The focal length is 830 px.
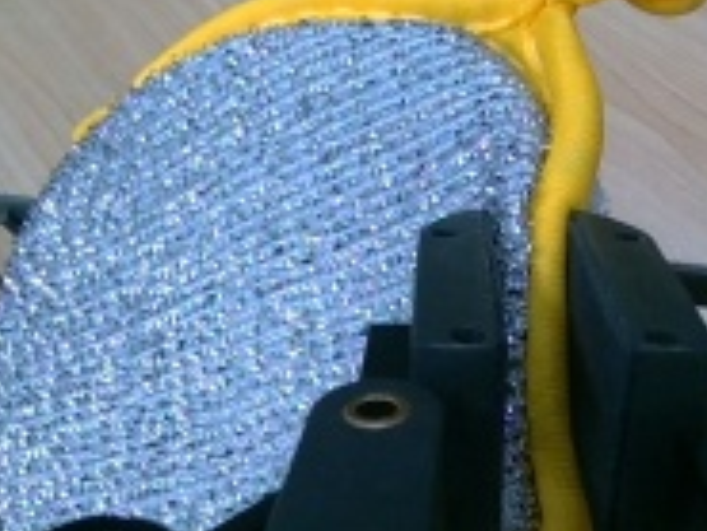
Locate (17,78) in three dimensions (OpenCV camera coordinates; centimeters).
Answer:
(-15.1, -8.6, 39.9)

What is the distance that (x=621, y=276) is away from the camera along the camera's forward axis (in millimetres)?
83

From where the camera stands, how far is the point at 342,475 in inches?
2.44

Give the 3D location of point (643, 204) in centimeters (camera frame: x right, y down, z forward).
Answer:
(9.4, -2.0, 26.0)

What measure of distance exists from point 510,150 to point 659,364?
3.9cm

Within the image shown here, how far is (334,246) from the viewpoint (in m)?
0.105

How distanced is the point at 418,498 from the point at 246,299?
5.4cm

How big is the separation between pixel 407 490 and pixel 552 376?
0.037 meters

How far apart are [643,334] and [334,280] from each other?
4.2 cm

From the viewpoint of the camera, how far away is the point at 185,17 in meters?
0.390

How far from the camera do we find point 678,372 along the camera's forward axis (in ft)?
0.232

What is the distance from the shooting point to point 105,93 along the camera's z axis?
373mm

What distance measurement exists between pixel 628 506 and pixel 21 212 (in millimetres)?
156

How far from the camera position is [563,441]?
90mm

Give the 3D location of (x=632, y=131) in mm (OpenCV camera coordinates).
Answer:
(97, -47, 278)

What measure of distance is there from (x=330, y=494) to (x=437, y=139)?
0.182 feet

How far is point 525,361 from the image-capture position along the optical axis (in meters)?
0.093

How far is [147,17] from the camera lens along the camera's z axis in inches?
15.68
